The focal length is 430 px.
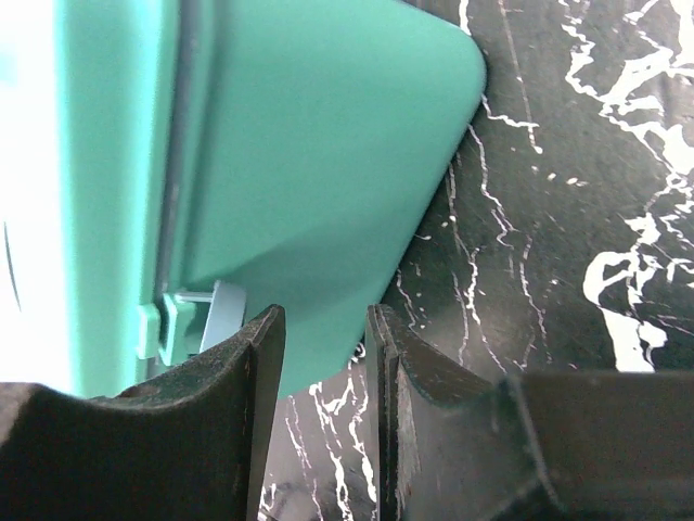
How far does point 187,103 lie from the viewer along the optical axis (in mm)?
102

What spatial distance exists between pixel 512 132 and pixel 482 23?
4.7 cm

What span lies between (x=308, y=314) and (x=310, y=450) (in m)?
0.178

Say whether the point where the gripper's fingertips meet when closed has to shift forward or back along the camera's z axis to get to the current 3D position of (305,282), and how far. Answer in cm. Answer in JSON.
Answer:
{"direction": "forward", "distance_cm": 2.7}

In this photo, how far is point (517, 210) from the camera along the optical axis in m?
0.173

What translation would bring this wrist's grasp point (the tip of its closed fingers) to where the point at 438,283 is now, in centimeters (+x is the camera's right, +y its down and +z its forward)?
(5.2, -0.7, 5.9)

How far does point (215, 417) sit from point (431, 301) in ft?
0.520

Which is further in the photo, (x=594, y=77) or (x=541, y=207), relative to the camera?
(x=541, y=207)

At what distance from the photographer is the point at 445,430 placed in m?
0.051

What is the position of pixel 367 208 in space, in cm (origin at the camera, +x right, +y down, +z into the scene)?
(0.8, -2.2, 17.1)

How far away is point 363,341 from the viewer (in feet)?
0.841

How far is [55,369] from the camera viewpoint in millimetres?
154

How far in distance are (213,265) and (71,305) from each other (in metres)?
0.042

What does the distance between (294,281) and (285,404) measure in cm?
20.4

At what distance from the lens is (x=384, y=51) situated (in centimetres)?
13.2

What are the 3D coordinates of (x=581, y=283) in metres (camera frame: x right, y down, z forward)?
(0.088, 0.007, 0.159)

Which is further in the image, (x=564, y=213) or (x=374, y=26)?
(x=564, y=213)

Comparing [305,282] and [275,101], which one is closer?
[275,101]

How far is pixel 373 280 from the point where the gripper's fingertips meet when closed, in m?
0.065

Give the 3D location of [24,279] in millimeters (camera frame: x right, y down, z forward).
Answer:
(-160, 7, 209)

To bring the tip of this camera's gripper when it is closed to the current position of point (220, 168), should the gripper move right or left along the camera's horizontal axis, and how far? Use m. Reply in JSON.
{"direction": "left", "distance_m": 0.028}

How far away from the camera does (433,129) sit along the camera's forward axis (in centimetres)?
16.5

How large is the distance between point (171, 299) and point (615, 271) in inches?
5.95

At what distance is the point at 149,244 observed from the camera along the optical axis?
11.9 centimetres

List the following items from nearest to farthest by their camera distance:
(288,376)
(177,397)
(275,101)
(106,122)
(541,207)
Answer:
(177,397) < (106,122) < (275,101) < (541,207) < (288,376)

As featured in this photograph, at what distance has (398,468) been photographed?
8.2cm

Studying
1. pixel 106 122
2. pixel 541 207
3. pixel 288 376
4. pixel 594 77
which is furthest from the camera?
pixel 288 376
